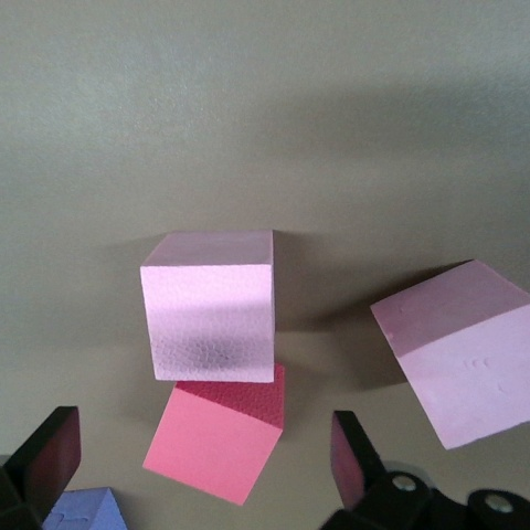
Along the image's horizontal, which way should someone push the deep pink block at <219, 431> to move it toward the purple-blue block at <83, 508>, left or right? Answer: left
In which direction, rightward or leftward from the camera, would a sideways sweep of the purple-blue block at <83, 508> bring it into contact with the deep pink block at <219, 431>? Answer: rightward
